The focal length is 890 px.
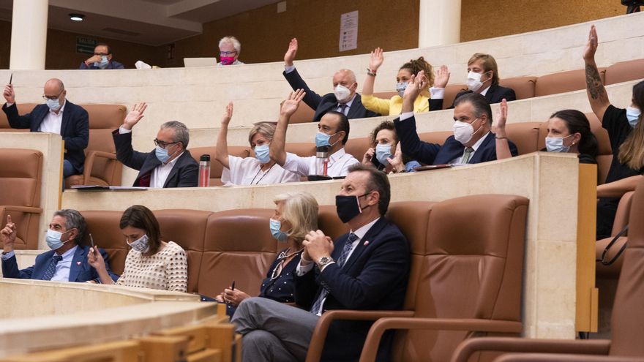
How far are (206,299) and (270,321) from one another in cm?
80

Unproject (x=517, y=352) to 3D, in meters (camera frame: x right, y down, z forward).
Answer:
(0.43, 0.37, 1.93)

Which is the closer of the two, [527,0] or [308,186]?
[308,186]

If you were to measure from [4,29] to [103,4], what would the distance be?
1.74m

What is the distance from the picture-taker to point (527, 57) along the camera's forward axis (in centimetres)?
623

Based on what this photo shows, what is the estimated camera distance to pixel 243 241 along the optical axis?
4.07m

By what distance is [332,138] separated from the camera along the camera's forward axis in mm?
4828

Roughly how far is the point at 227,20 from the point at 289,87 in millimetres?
5293

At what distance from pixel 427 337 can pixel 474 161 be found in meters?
1.26

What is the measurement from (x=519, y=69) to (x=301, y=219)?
312 cm

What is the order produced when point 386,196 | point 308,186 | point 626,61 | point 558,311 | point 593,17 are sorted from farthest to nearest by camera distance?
point 593,17, point 626,61, point 308,186, point 386,196, point 558,311

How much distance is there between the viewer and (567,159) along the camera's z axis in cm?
283

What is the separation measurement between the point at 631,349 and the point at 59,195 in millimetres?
4208

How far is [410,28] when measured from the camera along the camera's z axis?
32.1 feet

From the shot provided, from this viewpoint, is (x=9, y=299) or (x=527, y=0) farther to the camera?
(x=527, y=0)

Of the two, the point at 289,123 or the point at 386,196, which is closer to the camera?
the point at 386,196

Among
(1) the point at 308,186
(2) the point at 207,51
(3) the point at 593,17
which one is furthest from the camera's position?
(2) the point at 207,51

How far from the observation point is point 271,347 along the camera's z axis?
10.2 feet

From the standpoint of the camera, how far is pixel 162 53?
13391 millimetres

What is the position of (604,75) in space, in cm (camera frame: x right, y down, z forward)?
(162, -60, 509)

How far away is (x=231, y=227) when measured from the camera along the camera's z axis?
4.11 metres

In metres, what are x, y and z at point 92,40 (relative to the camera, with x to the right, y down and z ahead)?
(-3.37, -2.06, 13.03)

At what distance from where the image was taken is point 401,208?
3.37m
